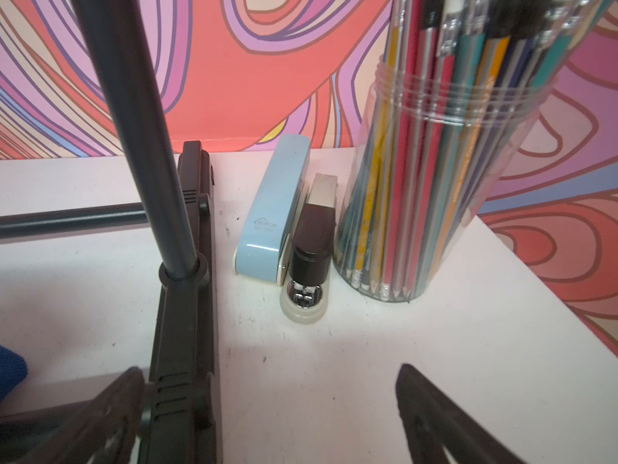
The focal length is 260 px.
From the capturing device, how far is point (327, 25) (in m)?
0.345

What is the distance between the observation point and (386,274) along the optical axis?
0.707ft

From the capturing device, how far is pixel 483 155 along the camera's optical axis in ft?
0.489

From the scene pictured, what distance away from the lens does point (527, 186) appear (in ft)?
1.074

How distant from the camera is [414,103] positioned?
0.140m

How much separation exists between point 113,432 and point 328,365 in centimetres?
14.0

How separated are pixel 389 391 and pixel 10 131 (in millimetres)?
559

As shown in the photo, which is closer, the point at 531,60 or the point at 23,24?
the point at 531,60

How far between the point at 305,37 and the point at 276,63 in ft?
0.157

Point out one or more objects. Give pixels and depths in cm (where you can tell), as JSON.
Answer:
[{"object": "clear pencil jar", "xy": [436, 161]}, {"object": "light-blue stapler", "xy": [275, 209], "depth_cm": 21.0}, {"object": "black stapler", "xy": [310, 240], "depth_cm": 18.4}]

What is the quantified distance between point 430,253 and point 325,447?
0.442ft

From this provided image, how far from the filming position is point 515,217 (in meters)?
0.339

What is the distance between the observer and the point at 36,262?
202mm

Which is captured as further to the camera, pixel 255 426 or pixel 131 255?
pixel 131 255

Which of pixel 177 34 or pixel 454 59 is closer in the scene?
pixel 454 59

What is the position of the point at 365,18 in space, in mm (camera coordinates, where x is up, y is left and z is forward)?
(259, -70, 351)

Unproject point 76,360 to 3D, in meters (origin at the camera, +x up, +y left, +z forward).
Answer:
(-0.082, 0.160, 0.157)

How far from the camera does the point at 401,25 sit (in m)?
0.131
